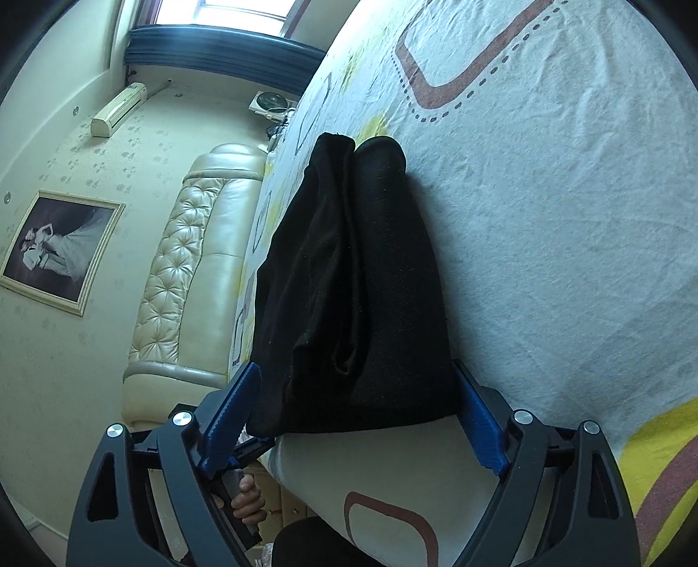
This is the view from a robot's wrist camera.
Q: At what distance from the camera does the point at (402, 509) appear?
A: Around 104 millimeters
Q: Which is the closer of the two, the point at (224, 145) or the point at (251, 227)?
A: The point at (251, 227)
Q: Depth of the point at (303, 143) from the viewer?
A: Around 594 millimeters
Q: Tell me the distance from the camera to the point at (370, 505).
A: Around 126 millimeters
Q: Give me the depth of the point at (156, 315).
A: Around 1030 millimeters
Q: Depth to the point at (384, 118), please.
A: Around 210 millimeters
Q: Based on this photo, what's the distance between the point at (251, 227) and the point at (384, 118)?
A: Around 1294 millimeters
